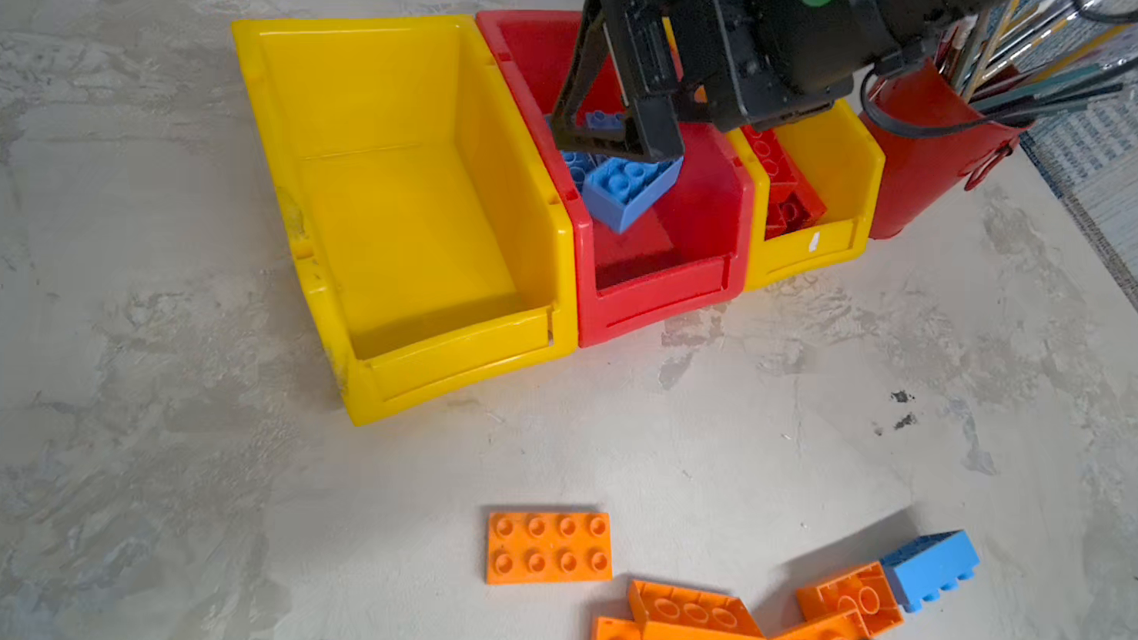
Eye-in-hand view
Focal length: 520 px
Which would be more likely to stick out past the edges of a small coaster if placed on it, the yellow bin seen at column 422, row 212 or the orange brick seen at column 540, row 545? the yellow bin
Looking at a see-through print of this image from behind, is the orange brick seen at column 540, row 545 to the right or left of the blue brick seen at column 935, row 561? right
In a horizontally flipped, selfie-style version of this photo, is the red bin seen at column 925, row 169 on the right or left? left
